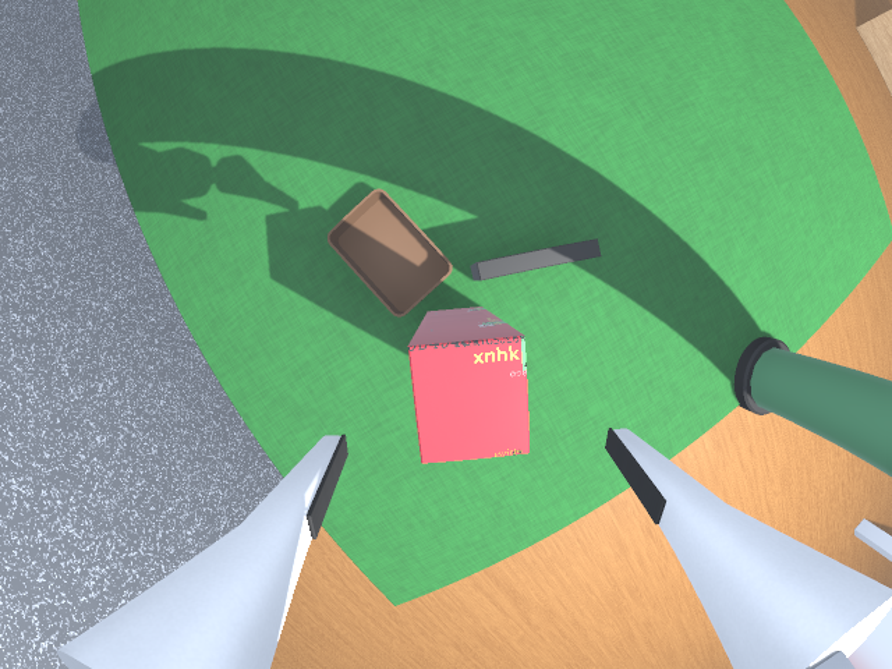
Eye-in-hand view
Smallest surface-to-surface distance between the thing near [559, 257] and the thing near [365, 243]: 1.7 centimeters
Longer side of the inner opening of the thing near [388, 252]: 9.2 centimeters
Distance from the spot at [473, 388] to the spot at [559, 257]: 16.1 centimeters
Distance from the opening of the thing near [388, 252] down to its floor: 2.8 centimeters
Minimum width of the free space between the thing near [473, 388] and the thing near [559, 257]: 2.3 centimeters
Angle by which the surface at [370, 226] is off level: 0 degrees
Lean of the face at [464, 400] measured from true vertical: 90 degrees
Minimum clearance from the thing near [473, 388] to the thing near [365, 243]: 1.1 centimeters
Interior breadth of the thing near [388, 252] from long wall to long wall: 6.0 centimeters
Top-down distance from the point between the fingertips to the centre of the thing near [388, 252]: 9.2 centimeters
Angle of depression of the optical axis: 83 degrees
